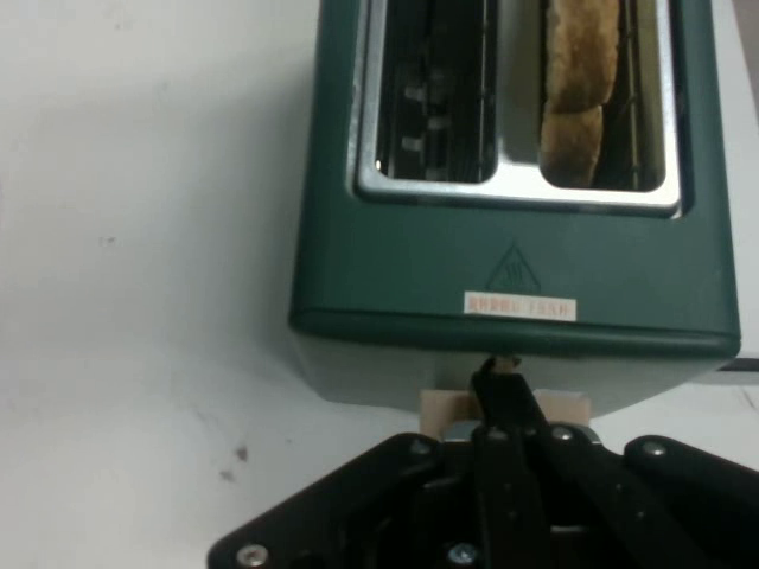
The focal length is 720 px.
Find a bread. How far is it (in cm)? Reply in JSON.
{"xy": [580, 83], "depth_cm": 19.8}
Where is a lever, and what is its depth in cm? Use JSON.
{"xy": [441, 410], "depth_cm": 18.1}
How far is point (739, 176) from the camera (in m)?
0.393
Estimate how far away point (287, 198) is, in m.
0.390
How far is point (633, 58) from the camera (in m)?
0.227
